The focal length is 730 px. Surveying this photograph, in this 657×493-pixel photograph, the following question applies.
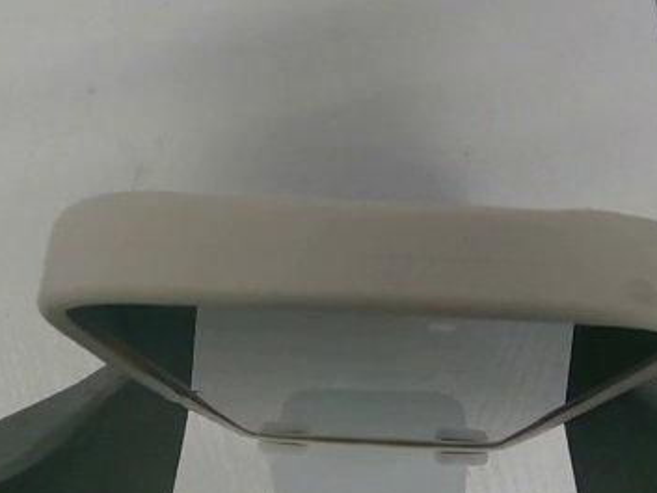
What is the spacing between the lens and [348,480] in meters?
0.252

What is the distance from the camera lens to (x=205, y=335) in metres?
0.083

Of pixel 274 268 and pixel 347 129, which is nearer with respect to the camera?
pixel 274 268

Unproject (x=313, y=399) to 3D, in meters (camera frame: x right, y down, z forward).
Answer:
(-0.002, 0.025, 0.120)

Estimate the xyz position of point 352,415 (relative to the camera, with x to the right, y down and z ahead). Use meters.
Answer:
(0.005, 0.032, 0.135)

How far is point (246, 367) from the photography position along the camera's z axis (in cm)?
9.9

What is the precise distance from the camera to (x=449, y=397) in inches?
4.44

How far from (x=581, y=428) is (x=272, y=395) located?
0.181 ft

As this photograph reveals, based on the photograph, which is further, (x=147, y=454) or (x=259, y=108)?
(x=259, y=108)

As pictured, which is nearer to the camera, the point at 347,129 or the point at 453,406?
the point at 453,406

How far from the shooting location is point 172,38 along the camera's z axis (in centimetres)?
25.6

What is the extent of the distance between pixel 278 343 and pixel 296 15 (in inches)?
7.46

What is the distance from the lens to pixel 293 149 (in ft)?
0.831

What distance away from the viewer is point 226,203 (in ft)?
0.239

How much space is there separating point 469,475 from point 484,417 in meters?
0.136

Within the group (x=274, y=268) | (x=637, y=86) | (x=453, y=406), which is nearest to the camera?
(x=274, y=268)

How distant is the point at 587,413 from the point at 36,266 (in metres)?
0.204

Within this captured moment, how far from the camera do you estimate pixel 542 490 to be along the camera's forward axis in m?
0.251

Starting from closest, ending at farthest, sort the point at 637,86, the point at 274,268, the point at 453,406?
1. the point at 274,268
2. the point at 453,406
3. the point at 637,86

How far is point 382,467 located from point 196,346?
178 millimetres

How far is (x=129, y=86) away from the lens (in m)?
0.257

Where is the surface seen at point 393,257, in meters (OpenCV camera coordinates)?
(0.006, 0.001, 0.070)
